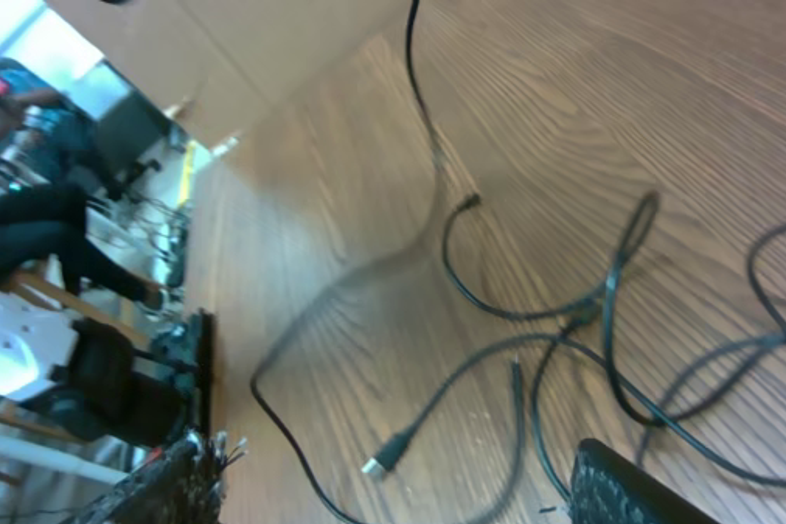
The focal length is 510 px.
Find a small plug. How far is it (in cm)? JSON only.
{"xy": [381, 465], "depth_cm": 39.7}
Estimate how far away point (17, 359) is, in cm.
38.8
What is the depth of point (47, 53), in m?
2.995
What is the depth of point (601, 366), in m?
0.346
